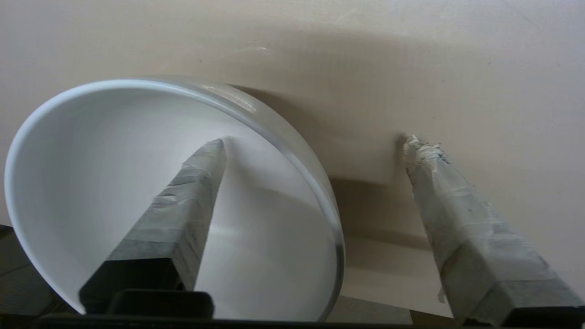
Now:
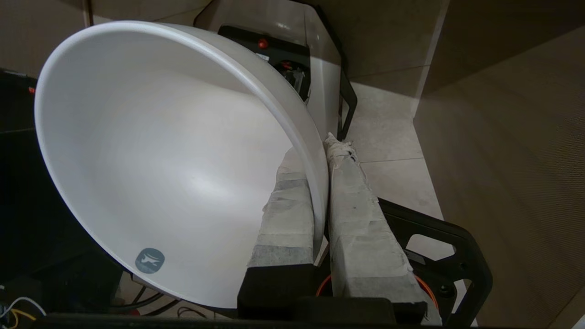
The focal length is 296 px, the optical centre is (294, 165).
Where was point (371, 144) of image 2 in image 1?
hidden
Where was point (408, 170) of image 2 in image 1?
hidden
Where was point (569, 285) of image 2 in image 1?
out of view
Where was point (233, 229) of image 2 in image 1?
out of view
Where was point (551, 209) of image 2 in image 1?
out of view
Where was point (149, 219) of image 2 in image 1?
out of view
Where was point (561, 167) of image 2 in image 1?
out of view
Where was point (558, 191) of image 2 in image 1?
out of view
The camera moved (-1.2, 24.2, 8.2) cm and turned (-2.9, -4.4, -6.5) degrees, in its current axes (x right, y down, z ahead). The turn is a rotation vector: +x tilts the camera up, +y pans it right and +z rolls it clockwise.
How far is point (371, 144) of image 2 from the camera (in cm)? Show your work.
Same point in image 1: hidden, so can't triangulate
Depth by eye ~ 108.3 cm
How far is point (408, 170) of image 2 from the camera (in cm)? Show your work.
Same point in image 1: hidden, so can't triangulate
Depth by eye ~ 111.8 cm
